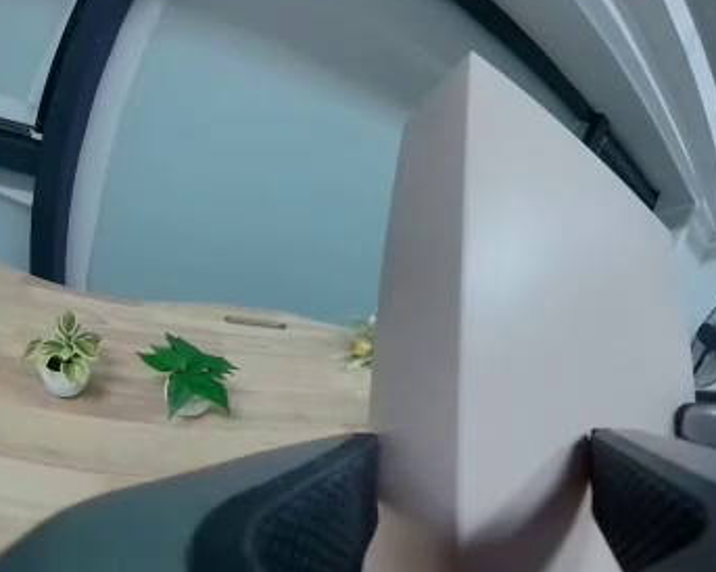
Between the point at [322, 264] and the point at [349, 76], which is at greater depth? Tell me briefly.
The point at [322, 264].

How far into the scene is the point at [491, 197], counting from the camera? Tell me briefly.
8 cm from the camera.

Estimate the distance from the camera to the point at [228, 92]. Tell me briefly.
79 cm.

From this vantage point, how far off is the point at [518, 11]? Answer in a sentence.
The point at [518, 11] sits about 71 cm away.

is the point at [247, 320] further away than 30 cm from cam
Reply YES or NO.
YES

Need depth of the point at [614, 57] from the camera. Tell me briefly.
62 cm or so.

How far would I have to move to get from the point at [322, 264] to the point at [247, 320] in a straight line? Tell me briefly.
Somewhere around 43 cm.

